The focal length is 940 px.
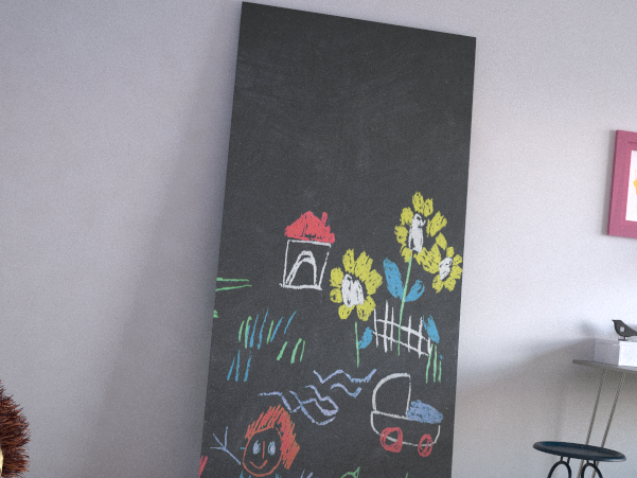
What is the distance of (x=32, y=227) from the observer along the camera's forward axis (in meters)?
3.47

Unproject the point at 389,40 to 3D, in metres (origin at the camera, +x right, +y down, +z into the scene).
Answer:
(0.28, -0.78, 3.75)

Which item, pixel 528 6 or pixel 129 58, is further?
pixel 528 6

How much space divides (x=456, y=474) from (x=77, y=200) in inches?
72.5

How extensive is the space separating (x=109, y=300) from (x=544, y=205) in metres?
1.80

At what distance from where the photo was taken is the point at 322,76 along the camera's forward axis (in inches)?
144

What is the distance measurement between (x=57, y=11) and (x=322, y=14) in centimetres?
101

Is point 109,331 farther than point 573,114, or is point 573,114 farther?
point 573,114

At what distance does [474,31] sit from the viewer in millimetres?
3866

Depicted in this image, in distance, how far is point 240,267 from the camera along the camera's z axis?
3.49m

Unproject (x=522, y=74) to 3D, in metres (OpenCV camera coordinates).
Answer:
(0.84, -0.67, 3.90)

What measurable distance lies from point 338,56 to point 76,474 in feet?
6.18

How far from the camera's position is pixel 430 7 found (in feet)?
12.6

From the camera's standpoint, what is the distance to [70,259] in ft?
11.5

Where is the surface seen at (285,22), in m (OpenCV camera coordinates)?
(-0.13, -0.84, 3.67)

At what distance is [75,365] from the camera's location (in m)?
3.48

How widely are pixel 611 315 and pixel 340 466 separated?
134cm

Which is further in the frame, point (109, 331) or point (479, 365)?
point (479, 365)

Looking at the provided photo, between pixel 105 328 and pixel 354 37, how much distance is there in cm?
149

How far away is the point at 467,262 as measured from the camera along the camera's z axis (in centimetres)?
382

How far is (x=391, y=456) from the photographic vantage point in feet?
11.5
